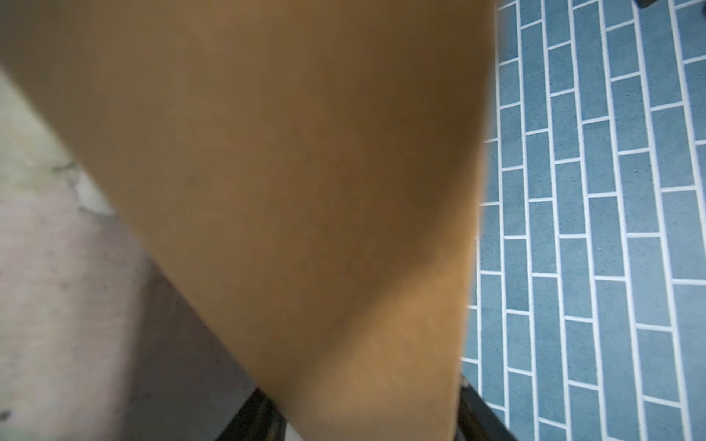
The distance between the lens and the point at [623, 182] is 402 millimeters.
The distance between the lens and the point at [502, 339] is 449 millimeters.
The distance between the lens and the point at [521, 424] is 410 millimeters.
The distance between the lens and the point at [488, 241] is 484 millimeters.
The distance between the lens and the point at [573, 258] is 415 millimeters.
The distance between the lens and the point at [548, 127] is 461 millimeters.
